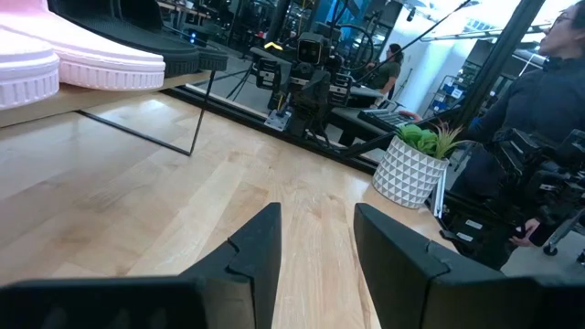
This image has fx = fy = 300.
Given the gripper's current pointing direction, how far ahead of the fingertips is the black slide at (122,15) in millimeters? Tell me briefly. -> Around 304 mm to go.
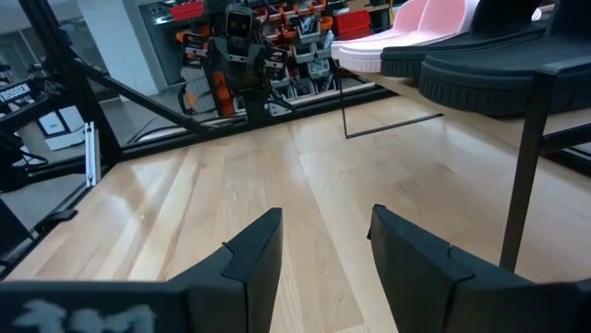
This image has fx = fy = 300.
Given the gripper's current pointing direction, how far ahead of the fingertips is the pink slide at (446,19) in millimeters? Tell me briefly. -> Around 290 mm to go.
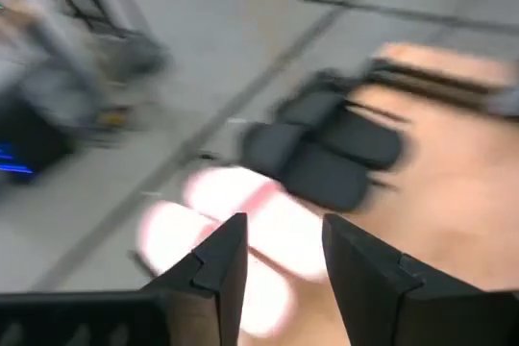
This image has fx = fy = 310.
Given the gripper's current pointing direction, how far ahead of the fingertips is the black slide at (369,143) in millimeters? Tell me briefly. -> Around 352 mm to go.
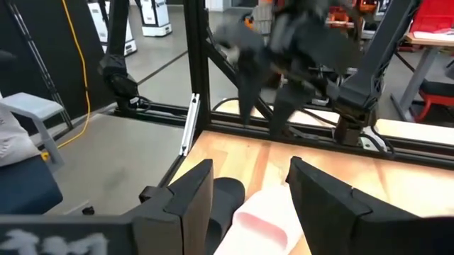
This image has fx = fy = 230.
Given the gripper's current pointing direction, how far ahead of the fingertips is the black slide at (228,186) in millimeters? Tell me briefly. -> Around 269 mm to go.
